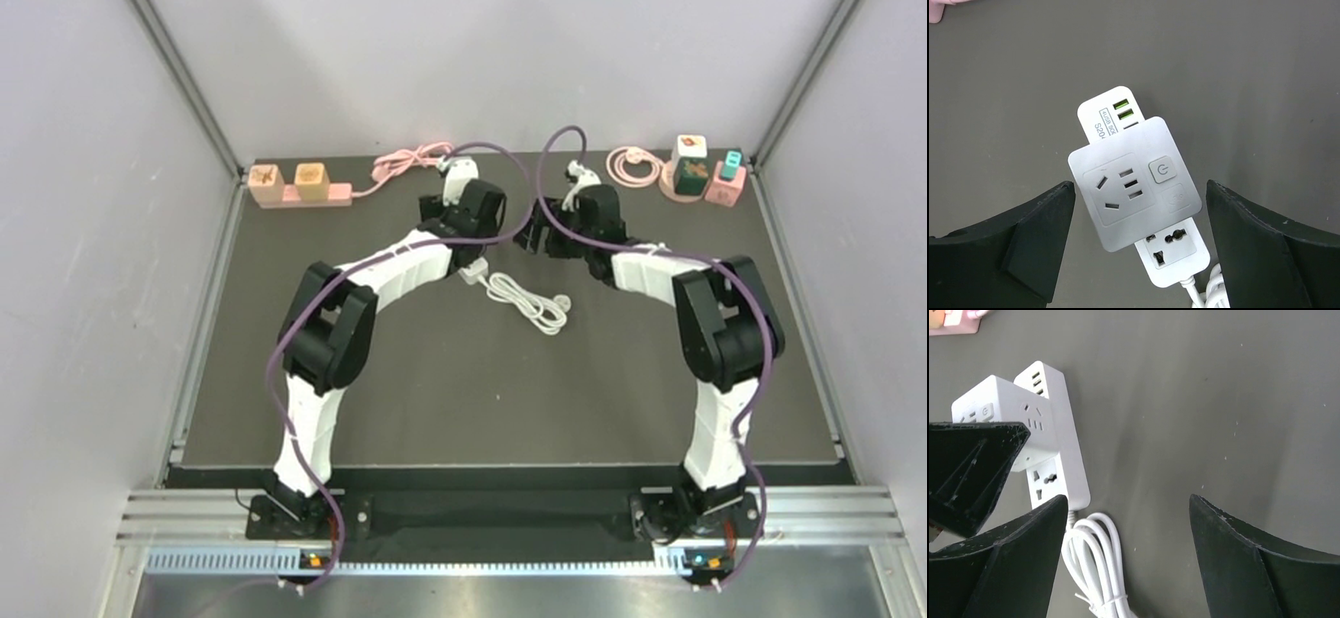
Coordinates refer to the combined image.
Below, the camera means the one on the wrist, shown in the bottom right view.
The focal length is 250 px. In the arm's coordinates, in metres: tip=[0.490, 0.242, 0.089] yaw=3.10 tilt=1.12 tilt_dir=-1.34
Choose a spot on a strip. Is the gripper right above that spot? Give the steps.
Strip: pixel (1058, 464)
Going straight down, the gripper lands at: (1169, 503)
Gap right in the image ~ -0.097 m
Gap up in the image ~ 0.036 m
Image right, in the arm's axes = (cos(yaw), sin(yaw)) = (cos(3.10), sin(3.10)) = (-0.999, 0.042)
Image up, in the arm's axes = (-sin(yaw), cos(yaw)) = (-0.042, -0.999)
Move = gap right * image right + gap up * image up = -0.097 * (-0.999, 0.042) + 0.036 * (-0.042, -0.999) = (0.095, -0.040) m
New position = tip + move = (0.490, 0.242) + (0.095, -0.040) = (0.585, 0.202) m
Distance to move = sqrt(0.095**2 + (-0.040)**2) = 0.103 m
Lined up (within 0.02 m)? 0.103 >= 0.02, so no
